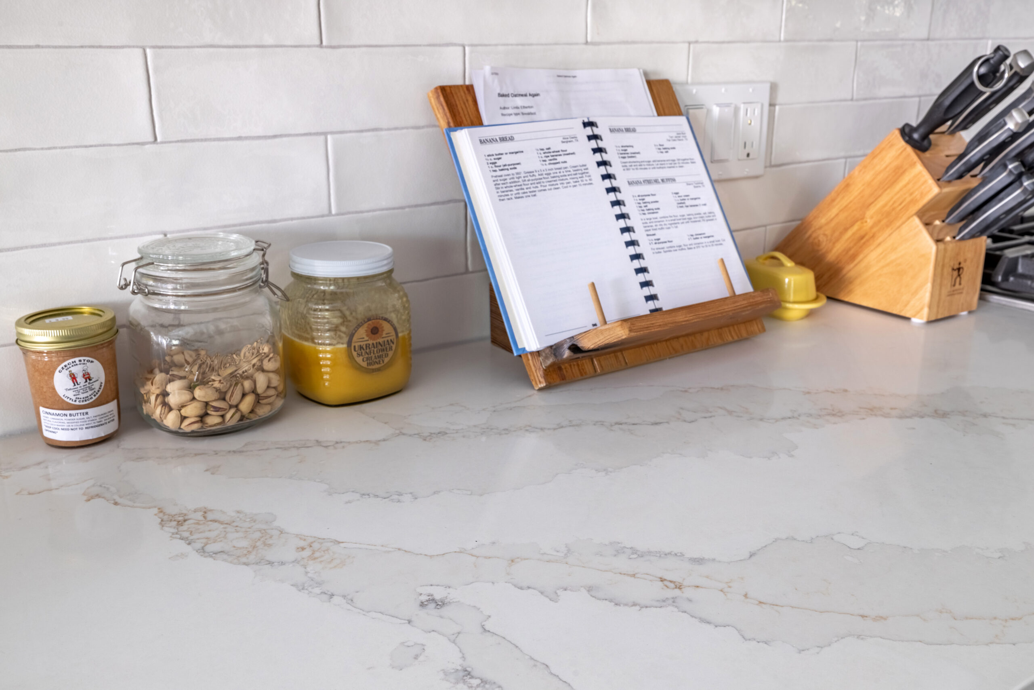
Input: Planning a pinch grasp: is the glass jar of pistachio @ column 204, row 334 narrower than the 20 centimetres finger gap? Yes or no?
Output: yes
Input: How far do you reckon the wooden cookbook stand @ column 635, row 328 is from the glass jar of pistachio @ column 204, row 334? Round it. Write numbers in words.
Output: thirty-five centimetres
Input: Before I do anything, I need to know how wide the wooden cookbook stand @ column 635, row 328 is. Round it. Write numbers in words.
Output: twenty-seven centimetres
